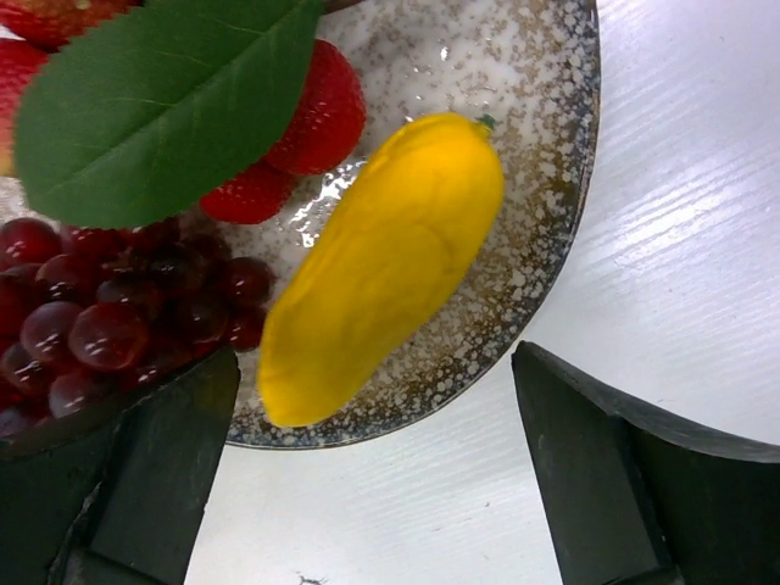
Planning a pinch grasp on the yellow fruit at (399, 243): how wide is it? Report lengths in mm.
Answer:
It measures about 47 mm.
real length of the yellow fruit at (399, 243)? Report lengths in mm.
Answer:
Around 123 mm, longest side.
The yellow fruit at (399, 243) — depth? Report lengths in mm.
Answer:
I'd estimate 147 mm.
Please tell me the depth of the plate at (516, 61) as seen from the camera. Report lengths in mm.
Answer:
Looks like 156 mm.
